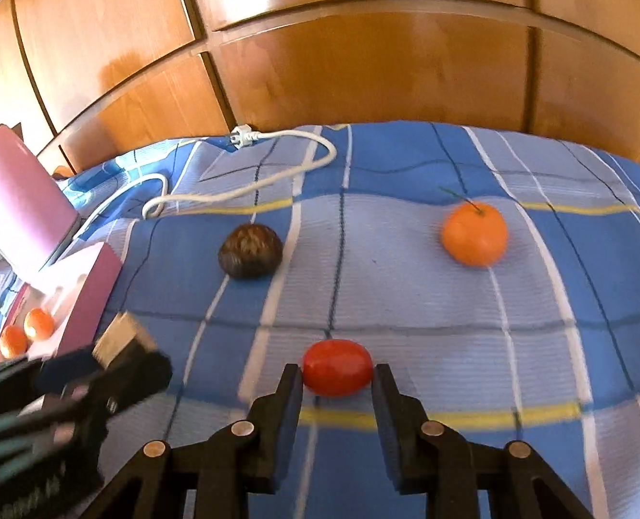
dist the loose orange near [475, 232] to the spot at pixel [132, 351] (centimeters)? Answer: 18.2
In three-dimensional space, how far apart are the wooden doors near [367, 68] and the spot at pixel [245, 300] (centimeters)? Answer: 29.0
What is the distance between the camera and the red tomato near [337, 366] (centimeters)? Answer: 11.2
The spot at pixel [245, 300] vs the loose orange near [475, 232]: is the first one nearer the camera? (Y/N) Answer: N.
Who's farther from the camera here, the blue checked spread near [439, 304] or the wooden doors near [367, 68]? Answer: wooden doors
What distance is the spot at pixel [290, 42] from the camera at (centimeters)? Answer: 27.6
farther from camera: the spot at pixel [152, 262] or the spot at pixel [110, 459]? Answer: spot at pixel [152, 262]
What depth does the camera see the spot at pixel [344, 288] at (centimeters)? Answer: 16.8
